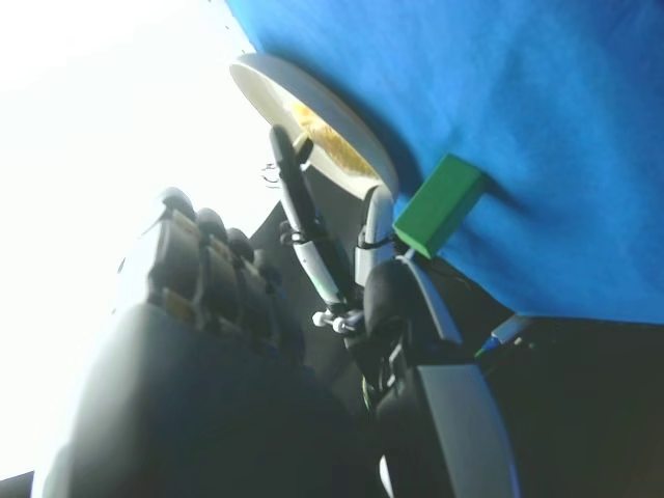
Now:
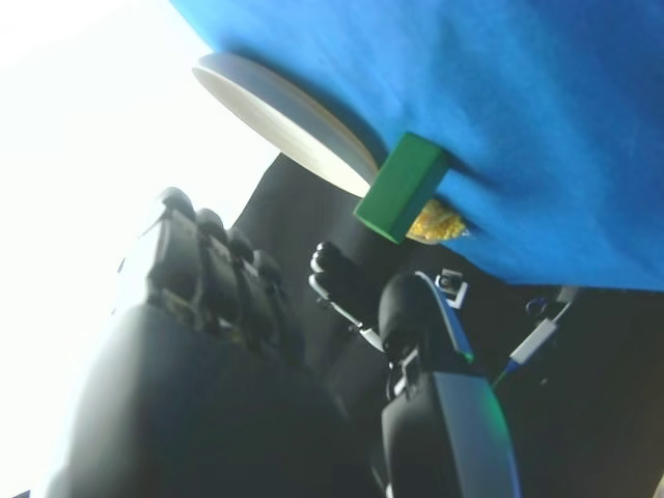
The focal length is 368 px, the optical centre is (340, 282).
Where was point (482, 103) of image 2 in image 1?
[534, 132]
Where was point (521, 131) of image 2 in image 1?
[568, 162]
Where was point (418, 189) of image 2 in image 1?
[455, 208]
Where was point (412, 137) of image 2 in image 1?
[453, 159]
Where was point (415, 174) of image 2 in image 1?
[453, 194]
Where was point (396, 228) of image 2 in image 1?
[431, 244]
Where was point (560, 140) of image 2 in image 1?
[607, 174]
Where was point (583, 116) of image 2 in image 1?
[635, 153]
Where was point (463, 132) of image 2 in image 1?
[507, 158]
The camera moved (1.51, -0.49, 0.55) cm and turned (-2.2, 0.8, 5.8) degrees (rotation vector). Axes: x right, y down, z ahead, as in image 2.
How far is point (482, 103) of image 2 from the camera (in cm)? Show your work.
In image 1: (534, 132)
Lens distortion: too large to triangulate
Depth ~ 13.2 cm
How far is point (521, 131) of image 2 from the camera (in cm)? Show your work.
In image 1: (568, 162)
Lens distortion: too large to triangulate
Depth ~ 13.3 cm
